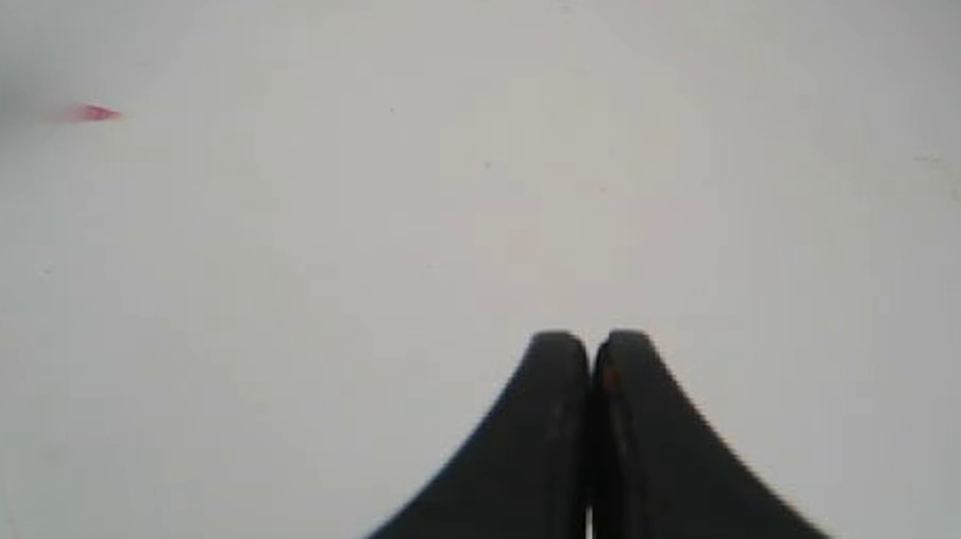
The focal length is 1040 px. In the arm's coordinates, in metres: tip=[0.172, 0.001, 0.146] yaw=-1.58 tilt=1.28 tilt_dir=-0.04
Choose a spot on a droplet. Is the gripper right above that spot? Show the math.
Droplet: pixel (95, 114)
Where the gripper would land: below the picture
Error right in the picture ≈ -0.188 m
Error up in the picture ≈ 0.308 m
Picture right, in the arm's axes = (cos(yaw), sin(yaw)) = (cos(-1.58), sin(-1.58)) = (-0.009, -1.000)
Picture up, in the arm's axes = (-sin(yaw), cos(yaw)) = (1.000, -0.009)
Move = error right × picture right + error up × picture up = -0.188 × (-0.009, -1.000) + 0.308 × (1.000, -0.009) = (0.310, 0.185) m
Goal = tip + move = (0.172, 0.001) + (0.310, 0.185) = (0.482, 0.186) m
Length of the move = √(0.310² + 0.185²) = 0.361 m
Lined up (within 0.02 m)? 0.361 ≥ 0.02, so no
